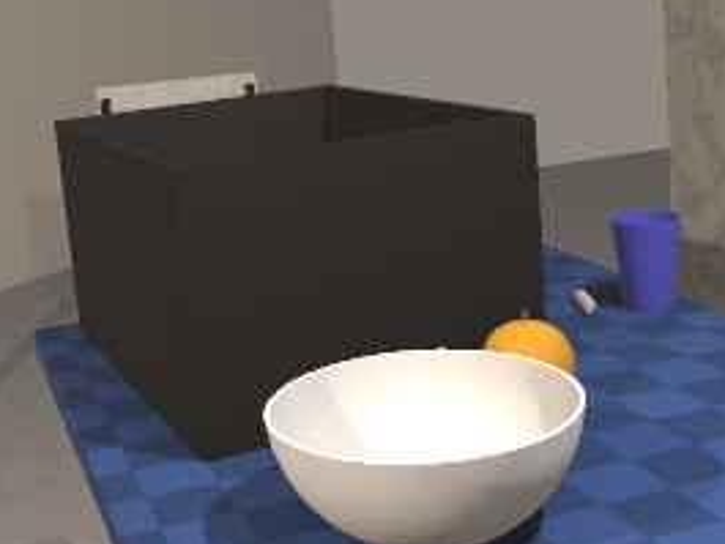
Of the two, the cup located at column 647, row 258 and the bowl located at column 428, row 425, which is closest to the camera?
the bowl

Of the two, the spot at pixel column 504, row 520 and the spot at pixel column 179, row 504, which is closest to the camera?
the spot at pixel column 504, row 520

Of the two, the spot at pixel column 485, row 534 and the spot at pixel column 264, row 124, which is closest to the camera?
the spot at pixel column 485, row 534

